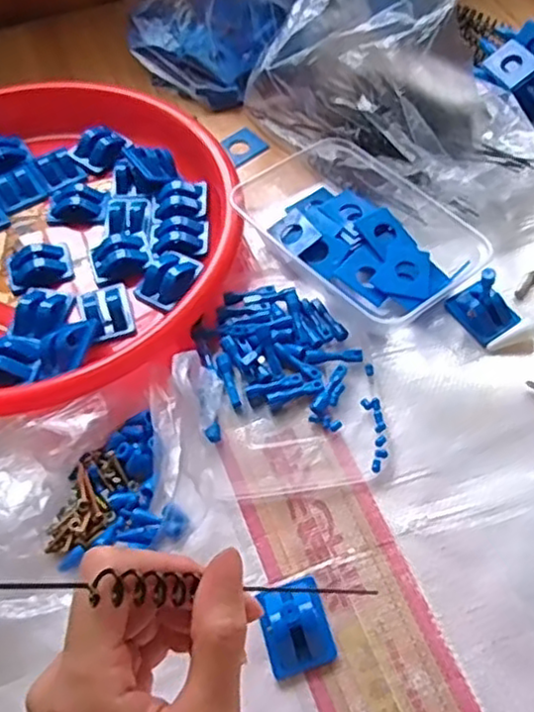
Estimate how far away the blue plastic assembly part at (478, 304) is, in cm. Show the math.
Edge pixels: (465, 289), (502, 336)
Physical size ≈ 4.1 cm
Size in the image = √((502 − 465)² + (336 − 289)²) = 60 px
Focal length ≈ 680 px
Depth = focal length × physical size ÷ size in the image = 680 × 4.1 ÷ 60 = 46.5 cm
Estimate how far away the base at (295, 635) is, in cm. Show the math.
Edge pixels: (290, 583), (316, 668)
Physical size ≈ 4.7 cm
Size in the image = √((316 − 290)² + (668 − 583)²) = 89 px
Depth = focal length × physical size ÷ size in the image = 680 × 4.7 ÷ 89 = 35.9 cm
